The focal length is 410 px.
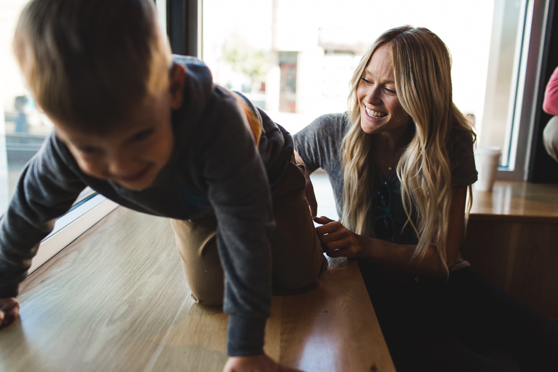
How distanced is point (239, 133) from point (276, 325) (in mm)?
422

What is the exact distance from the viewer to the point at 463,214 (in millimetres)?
1148

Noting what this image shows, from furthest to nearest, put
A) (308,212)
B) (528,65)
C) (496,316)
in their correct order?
1. (528,65)
2. (496,316)
3. (308,212)

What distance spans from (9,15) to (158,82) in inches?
27.7

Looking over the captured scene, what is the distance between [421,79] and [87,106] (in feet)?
2.64

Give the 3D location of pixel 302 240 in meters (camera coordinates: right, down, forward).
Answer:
(0.05, 0.12, 0.90)

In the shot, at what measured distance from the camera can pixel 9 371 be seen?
65 centimetres

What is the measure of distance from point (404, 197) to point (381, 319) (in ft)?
1.12

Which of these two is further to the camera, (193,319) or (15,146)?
(15,146)

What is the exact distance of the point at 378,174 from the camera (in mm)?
1178

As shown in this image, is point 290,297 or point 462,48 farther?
point 462,48

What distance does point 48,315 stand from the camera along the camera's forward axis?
80cm

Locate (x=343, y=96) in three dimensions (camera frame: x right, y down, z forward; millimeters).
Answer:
(313, -435, 1983)

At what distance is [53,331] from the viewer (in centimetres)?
76

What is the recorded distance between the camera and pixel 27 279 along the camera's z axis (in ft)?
3.04

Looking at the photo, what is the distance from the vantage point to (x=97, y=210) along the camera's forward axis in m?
1.33

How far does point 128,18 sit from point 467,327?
45.9 inches

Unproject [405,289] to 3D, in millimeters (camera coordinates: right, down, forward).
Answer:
(357, 293, 1150)

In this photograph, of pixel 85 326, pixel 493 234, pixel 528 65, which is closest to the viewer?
pixel 85 326

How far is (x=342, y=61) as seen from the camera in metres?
1.92

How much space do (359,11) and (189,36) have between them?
78 centimetres

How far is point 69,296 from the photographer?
88 cm
